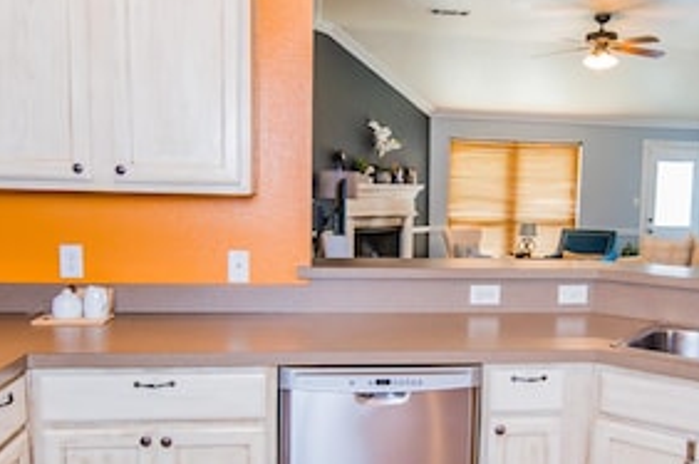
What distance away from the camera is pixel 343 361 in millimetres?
2113

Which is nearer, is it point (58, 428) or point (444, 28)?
point (58, 428)

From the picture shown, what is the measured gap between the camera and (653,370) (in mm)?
2038

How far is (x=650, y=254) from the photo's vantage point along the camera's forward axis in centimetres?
747

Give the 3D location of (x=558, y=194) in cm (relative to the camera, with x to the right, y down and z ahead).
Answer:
(293, -50, 956)

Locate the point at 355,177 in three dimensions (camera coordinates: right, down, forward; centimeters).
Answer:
(10, -49, 660)

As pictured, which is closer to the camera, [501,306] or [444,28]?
[501,306]

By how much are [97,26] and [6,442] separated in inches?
50.0

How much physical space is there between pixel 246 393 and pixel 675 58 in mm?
7462

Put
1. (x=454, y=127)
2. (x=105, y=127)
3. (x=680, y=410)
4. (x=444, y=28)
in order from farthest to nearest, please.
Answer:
1. (x=454, y=127)
2. (x=444, y=28)
3. (x=105, y=127)
4. (x=680, y=410)

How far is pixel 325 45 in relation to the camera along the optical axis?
23.3 ft

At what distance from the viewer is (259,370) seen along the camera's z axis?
83.4 inches

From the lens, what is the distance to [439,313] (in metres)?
2.73

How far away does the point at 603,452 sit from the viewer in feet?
7.05

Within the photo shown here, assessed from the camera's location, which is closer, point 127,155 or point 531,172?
point 127,155

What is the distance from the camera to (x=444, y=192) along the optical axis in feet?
30.5

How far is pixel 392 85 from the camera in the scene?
332 inches

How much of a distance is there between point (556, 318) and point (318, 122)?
4310mm

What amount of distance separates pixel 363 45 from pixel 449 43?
0.93 meters

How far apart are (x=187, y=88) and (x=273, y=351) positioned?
90cm

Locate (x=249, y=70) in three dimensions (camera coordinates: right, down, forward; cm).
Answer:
(-31, -52, 240)

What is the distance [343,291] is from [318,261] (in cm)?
22

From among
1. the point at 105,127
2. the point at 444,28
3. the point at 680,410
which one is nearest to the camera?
the point at 680,410
